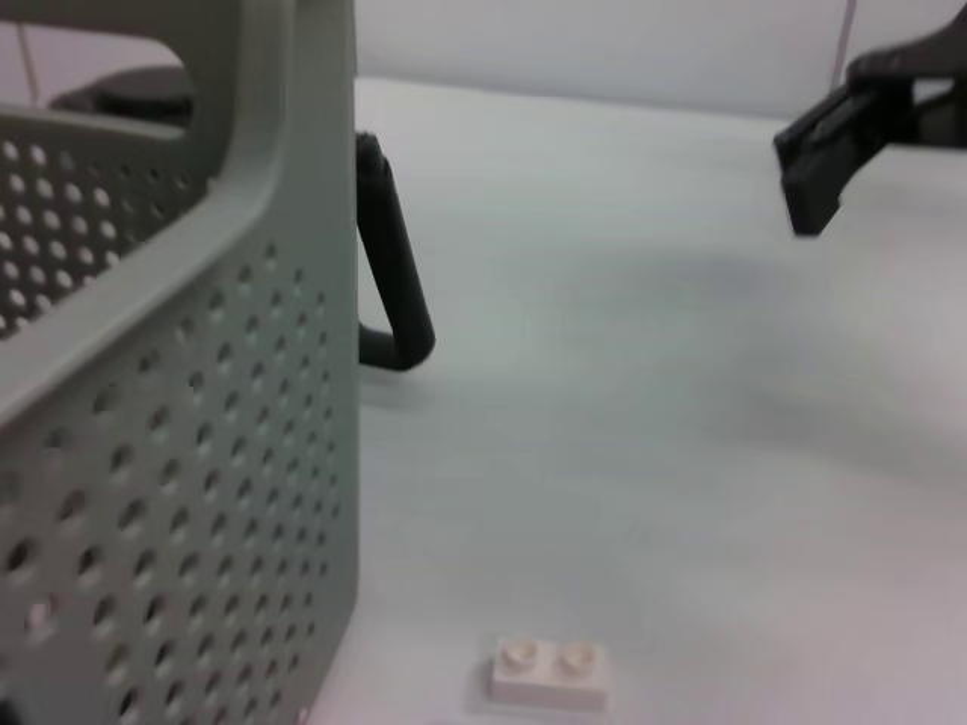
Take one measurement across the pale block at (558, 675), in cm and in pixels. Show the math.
Actual span: about 3.2 cm
Edge pixels: (489, 669), (608, 680)
Span in pixels = sqrt((608 - 489)^2 + (680 - 669)^2) = 120 px
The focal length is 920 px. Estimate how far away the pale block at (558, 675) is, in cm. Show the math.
Distance = focal length * actual span / span in pixels = 920 * 3.2 / 120 = 24.5 cm
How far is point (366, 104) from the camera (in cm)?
70.6
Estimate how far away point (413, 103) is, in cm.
71.1
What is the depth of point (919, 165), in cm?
61.4
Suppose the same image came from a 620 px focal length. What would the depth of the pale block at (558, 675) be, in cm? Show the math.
Distance = focal length * actual span / span in pixels = 620 * 3.2 / 120 = 16.5 cm
